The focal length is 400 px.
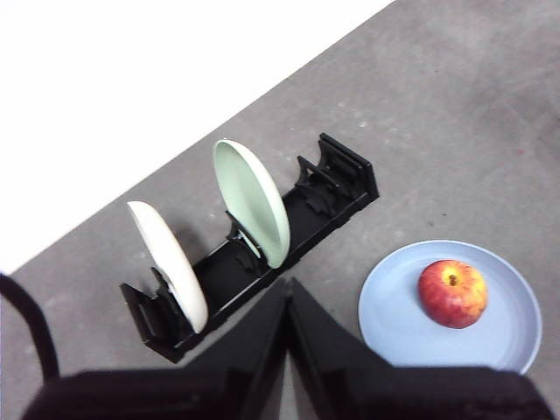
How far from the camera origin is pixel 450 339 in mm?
470

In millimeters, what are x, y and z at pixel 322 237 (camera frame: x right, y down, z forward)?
(56, 42, 616)

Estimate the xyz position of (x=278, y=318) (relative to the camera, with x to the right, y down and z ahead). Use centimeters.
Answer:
(-0.2, 2.7, 10.0)

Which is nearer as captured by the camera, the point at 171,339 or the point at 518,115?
the point at 171,339

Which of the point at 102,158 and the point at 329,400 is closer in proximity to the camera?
the point at 329,400

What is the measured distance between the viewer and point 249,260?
0.617 metres

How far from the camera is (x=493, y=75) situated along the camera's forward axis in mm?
717

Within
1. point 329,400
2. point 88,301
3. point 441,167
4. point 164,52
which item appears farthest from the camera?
point 164,52

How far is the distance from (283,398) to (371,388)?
0.488m

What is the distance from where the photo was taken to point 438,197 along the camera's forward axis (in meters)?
0.599

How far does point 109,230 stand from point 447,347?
63.8 cm

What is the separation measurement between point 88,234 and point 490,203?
0.728 meters

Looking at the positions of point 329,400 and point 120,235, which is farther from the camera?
point 120,235

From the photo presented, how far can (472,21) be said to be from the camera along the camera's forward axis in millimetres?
834

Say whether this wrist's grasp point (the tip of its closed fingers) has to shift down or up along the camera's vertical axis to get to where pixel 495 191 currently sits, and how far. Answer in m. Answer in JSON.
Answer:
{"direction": "up", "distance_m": 0.058}

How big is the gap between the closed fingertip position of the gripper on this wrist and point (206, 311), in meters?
0.415

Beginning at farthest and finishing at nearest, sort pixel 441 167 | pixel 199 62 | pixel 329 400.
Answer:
pixel 199 62 → pixel 441 167 → pixel 329 400

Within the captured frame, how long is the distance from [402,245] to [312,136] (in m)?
0.304

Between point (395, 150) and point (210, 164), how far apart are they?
1.203ft

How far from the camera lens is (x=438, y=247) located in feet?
1.744

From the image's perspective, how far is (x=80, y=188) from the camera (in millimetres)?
795

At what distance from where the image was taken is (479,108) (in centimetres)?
68.1

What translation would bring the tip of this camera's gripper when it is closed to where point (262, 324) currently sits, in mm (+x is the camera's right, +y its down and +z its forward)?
(-7, -2, -27)

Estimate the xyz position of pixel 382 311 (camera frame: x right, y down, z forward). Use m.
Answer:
(0.124, 0.130, 0.514)

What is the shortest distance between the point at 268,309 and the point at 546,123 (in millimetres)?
674

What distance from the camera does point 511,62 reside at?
72.4 cm

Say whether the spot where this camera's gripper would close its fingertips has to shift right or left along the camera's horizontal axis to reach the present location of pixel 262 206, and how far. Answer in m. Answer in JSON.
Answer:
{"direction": "left", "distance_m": 0.035}
